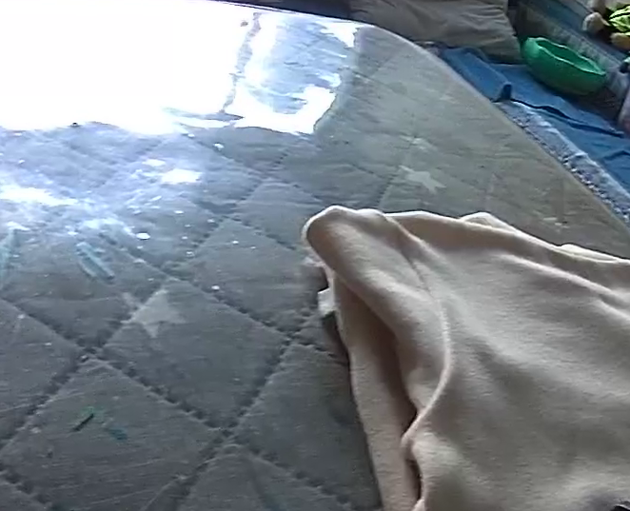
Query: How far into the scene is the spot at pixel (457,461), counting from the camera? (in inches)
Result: That's 8.5 inches.
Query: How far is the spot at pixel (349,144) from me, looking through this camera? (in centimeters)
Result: Approximately 42.6 centimeters.
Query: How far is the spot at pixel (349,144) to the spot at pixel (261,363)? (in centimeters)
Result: Around 20.5 centimeters, point to point.
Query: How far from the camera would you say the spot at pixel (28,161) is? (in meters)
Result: I'd estimate 0.309 meters.
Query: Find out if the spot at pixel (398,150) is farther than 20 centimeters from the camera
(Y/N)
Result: Y
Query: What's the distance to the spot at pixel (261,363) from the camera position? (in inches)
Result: 10.1 inches.
